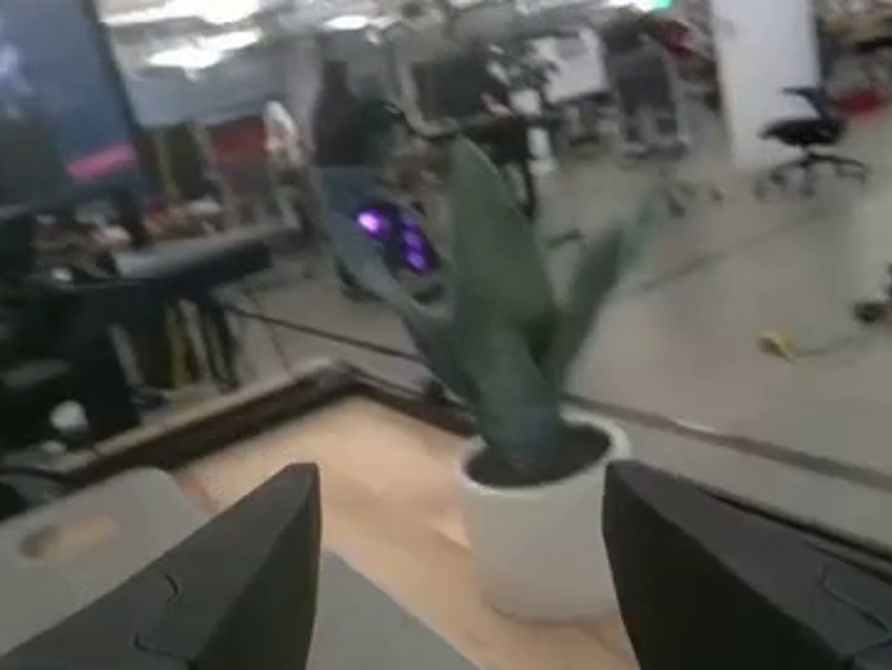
Query: What distance lies between the plant at column 498, row 346 and the tips of the gripper (inches)? Return JSON.
Result: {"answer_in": 10.5}
